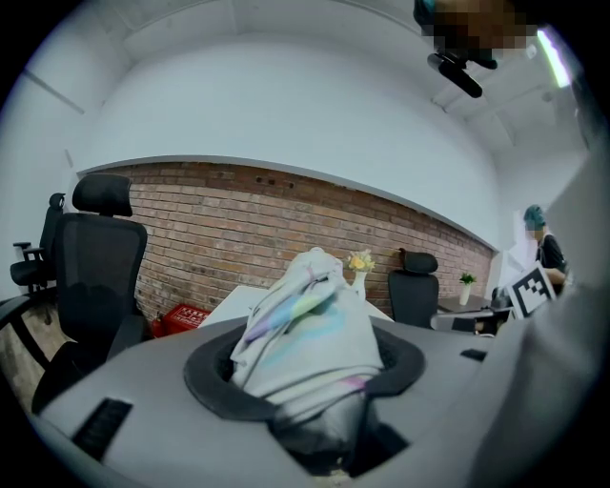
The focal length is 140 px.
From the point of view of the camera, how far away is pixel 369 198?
2.929 ft

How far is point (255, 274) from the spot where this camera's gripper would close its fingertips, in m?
0.77

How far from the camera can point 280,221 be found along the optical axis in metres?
0.82

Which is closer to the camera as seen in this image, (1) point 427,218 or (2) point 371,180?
(2) point 371,180

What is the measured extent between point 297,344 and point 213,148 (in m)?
0.95

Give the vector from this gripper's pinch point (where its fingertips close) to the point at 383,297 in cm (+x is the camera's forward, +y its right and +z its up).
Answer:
(82.2, 55.9, -34.0)

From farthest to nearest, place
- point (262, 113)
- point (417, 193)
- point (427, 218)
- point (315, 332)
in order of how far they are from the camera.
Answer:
point (427, 218) > point (417, 193) > point (262, 113) > point (315, 332)

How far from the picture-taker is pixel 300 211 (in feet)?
2.74

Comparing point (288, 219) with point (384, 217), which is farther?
point (384, 217)

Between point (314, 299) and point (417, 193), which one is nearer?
point (314, 299)

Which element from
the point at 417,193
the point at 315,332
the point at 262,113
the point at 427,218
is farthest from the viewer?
the point at 427,218

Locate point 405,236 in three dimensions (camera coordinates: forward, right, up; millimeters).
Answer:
(946, 747, 51)

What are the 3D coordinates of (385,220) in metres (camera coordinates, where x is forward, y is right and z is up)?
(0.915, 0.556, 0.160)

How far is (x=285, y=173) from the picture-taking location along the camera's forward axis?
0.82 metres

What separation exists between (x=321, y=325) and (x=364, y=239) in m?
0.91

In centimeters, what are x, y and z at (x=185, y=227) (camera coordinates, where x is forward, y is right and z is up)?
(74.6, -74.7, 10.2)

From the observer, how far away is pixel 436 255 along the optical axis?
101.2 cm

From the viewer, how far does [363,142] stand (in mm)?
734

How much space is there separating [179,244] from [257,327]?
1.02 metres

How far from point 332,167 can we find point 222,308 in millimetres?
848

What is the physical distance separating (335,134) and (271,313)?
94.6cm

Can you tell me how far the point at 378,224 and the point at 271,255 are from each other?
0.73 m

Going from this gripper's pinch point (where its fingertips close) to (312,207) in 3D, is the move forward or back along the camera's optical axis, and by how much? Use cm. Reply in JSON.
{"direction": "forward", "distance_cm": 73.4}

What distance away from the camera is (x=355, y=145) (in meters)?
0.73

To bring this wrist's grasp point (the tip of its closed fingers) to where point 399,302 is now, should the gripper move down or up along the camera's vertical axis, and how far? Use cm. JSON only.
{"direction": "down", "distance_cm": 30.1}

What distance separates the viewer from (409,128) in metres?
0.79

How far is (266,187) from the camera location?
80.6 centimetres
